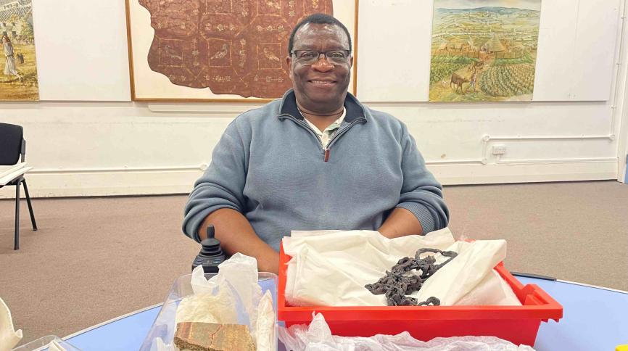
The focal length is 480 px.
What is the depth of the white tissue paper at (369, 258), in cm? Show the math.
Edges: (286, 263), (503, 260)
True span ≈ 35.4 cm
Apparent span = √((503 − 286)² + (263 − 260)²) = 217 px
Distance = focal length × true span ÷ apparent span = 480 × 35.4 ÷ 217 = 78.3 cm
